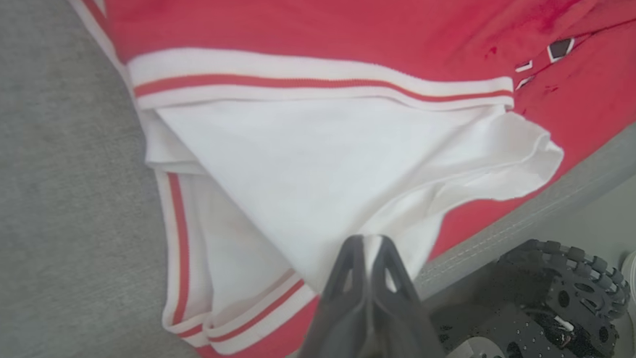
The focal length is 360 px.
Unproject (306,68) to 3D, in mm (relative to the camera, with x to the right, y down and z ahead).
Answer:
(-5, -45, 153)

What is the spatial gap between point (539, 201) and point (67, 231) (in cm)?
26.2

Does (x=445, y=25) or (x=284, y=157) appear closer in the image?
(x=284, y=157)

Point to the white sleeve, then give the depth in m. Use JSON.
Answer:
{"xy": [346, 161], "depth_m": 0.149}

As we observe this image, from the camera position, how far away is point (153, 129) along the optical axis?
0.142 m

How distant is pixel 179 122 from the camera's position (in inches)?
5.23

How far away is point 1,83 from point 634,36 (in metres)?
0.386

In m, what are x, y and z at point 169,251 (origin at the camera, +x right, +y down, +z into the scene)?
(-0.059, 0.029, 0.152)

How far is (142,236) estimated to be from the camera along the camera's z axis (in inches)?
5.86

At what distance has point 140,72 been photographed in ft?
0.428

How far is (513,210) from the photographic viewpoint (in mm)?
223

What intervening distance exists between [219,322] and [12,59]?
0.124m

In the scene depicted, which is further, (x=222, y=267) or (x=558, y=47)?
(x=558, y=47)

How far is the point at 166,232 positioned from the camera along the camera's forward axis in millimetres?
152

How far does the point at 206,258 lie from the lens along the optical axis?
0.155 metres

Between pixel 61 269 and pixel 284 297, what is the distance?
0.267ft

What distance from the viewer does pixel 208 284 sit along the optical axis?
0.156 m

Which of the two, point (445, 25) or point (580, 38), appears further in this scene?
point (580, 38)
